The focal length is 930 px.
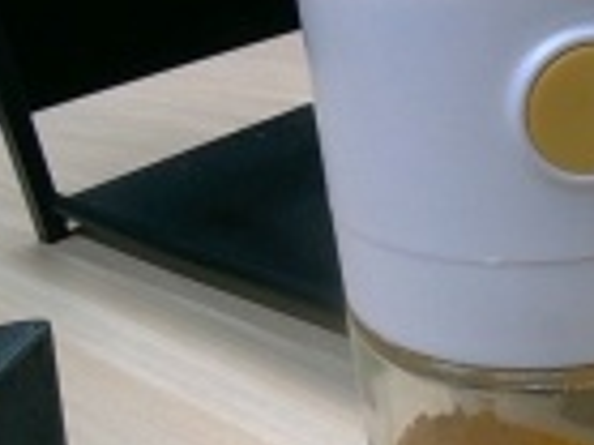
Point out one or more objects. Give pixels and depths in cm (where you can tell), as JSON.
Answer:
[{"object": "shaker", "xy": [549, 331], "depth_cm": 10.1}, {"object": "white cap", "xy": [544, 96]}]

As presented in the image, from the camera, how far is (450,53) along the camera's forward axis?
89 millimetres

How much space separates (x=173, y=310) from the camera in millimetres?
328

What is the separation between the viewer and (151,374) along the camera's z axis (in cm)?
29.0

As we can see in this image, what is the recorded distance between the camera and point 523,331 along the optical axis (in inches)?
3.99

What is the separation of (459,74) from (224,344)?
221 mm

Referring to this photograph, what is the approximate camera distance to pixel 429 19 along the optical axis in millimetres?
89

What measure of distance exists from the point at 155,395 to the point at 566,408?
0.189m

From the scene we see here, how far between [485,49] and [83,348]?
248mm

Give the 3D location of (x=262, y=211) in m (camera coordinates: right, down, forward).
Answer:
(-0.012, -0.004, 0.369)

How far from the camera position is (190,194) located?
40.0 centimetres

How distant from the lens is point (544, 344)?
0.101 meters

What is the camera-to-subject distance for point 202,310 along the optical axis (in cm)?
32.5

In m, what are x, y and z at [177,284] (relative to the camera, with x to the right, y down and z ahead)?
(-0.042, 0.023, 0.348)
